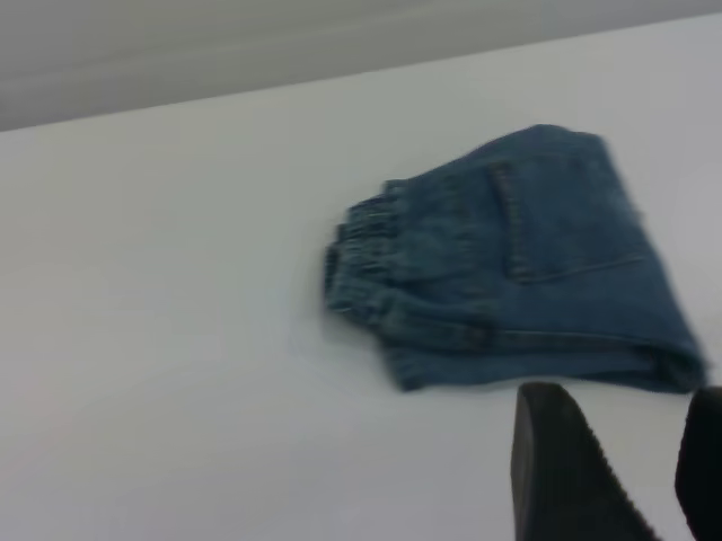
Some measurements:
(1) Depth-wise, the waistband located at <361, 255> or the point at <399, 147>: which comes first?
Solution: The waistband located at <361, 255>.
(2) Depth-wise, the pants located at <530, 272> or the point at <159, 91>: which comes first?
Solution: The pants located at <530, 272>.
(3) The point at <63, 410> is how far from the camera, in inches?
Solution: 20.1 in.
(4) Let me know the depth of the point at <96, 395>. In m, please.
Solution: 0.518 m.
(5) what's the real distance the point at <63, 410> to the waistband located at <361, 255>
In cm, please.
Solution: 25.1 cm.
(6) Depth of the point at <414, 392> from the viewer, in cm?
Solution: 53.4 cm.
